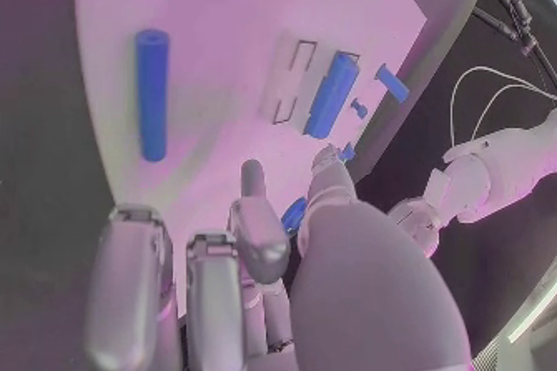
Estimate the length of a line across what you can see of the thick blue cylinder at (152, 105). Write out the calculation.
Actual size ≈ 5.0 cm
Endpoints: (152, 30), (152, 160)
Size in pixels = 160 − 30 = 130 px
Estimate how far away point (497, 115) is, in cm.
50.7
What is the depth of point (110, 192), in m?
0.101
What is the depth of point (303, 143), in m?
0.248
